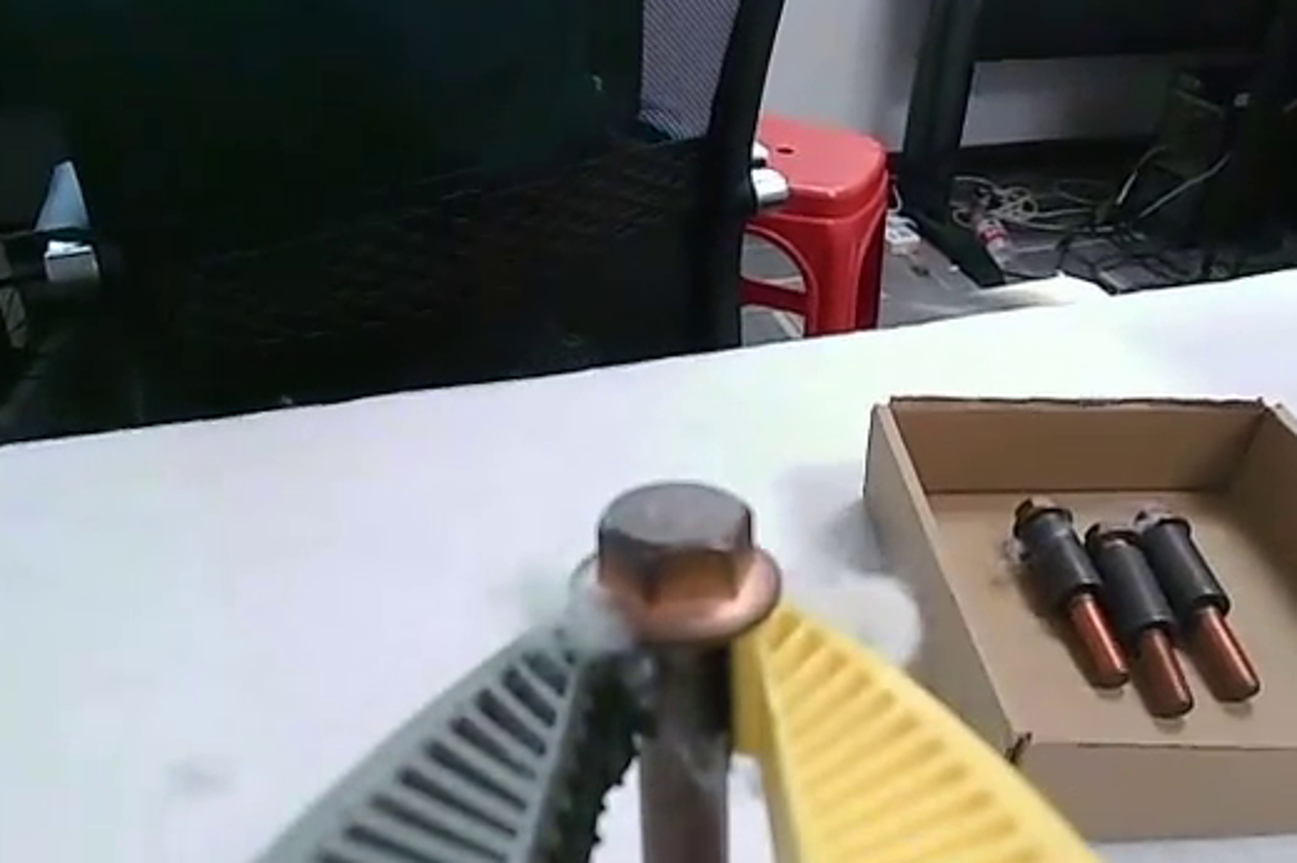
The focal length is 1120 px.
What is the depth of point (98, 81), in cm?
65.7
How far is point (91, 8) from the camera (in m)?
0.631
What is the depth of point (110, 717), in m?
0.316
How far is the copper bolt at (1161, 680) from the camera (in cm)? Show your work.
Real span ≈ 2.7 cm
Endpoints: (1143, 631), (1174, 716)
Span in the image = √((1174 - 1143)² + (716 - 631)²) = 90 px
Depth = focal length · real span / span in the image = 1120 · 2.7 / 90 = 33.6 cm
